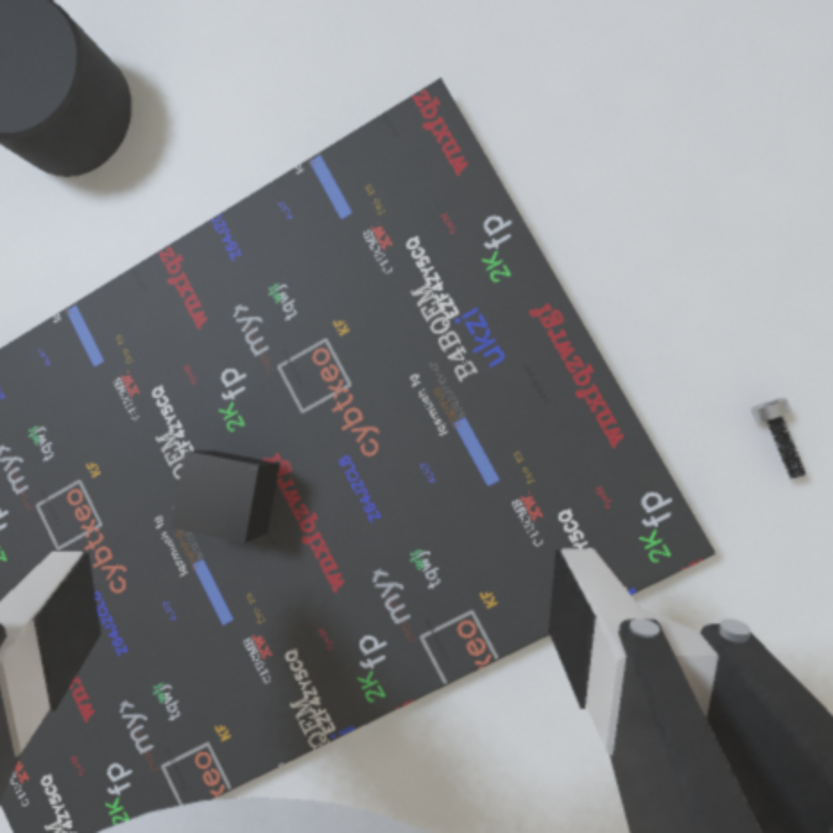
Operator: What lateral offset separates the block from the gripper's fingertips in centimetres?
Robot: Just about 3.0 centimetres left.
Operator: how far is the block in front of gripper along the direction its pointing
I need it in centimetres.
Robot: I'd say 4.5 centimetres.
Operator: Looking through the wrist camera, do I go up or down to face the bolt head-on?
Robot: Shift up.
